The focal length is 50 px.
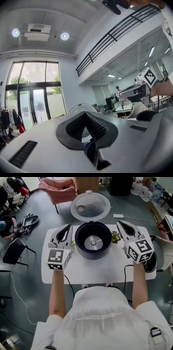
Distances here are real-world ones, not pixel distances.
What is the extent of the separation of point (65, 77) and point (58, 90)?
105.1 centimetres

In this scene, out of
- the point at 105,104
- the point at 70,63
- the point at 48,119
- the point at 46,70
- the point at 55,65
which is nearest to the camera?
the point at 48,119

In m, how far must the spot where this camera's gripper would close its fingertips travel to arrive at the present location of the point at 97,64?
2.46

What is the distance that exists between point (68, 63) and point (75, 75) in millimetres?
1158

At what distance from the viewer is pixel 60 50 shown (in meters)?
3.31

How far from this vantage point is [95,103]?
3.95 meters

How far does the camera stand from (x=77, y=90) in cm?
339.8

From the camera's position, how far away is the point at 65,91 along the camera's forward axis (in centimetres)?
291.1

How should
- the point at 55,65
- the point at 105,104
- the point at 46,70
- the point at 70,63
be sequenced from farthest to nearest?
the point at 105,104
the point at 70,63
the point at 55,65
the point at 46,70

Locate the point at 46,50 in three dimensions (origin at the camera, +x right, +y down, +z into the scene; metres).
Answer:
(-2.655, -2.430, 2.394)

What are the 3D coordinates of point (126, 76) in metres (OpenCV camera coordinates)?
(4.730, -1.228, 5.180)

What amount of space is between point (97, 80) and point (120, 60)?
288.8 centimetres

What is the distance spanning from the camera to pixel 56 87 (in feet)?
9.60

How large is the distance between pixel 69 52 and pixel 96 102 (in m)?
4.87

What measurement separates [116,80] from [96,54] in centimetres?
499.6

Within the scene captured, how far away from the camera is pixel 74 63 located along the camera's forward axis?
4148 mm

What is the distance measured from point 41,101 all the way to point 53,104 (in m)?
0.73

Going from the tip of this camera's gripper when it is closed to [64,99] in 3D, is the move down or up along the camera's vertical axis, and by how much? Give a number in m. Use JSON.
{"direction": "down", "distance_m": 0.670}

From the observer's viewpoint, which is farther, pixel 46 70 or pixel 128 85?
pixel 128 85

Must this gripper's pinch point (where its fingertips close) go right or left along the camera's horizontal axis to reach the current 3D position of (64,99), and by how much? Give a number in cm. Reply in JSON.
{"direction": "left", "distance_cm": 123.7}

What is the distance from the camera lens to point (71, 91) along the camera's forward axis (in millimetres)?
3121

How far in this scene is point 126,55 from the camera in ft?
6.83

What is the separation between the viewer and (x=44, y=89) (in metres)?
2.38

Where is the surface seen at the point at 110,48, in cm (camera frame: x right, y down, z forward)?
(95.9, -153.1, 166.0)

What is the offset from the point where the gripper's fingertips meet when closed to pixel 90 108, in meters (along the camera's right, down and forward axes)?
(0.026, 0.115, 0.266)

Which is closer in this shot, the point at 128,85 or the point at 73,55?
the point at 73,55

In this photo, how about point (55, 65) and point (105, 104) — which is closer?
point (55, 65)
